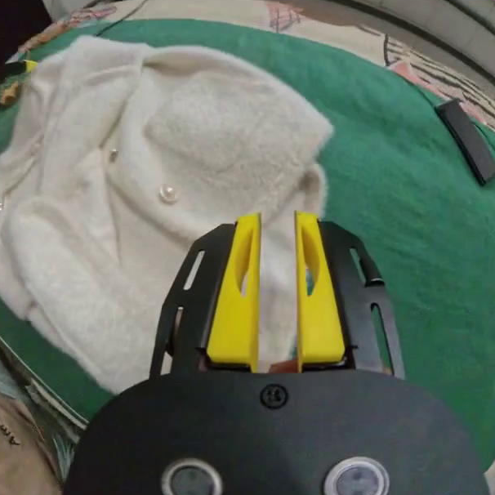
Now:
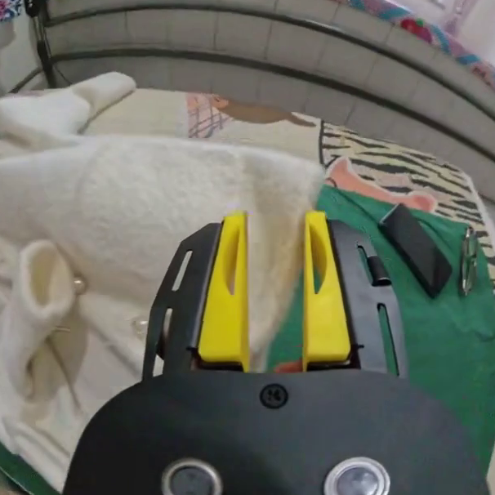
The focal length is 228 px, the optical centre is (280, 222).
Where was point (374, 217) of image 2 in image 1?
[431, 101]
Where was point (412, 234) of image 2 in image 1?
[464, 124]
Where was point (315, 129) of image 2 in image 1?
[380, 38]
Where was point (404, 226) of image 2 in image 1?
[457, 116]
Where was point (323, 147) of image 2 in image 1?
[387, 50]
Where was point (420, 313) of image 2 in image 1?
[470, 190]
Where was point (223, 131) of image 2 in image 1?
[300, 25]
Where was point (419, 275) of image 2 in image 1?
[469, 158]
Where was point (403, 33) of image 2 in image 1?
out of view
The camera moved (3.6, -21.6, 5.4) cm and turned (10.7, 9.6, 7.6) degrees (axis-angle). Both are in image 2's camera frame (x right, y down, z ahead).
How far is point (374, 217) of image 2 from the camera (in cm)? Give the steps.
Match in image 1: (431, 101)
Lens distortion: too large to triangulate
Depth ~ 45.8 cm
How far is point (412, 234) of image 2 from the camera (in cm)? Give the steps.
Match in image 1: (464, 124)
Lens distortion: too large to triangulate
Depth ~ 45.2 cm
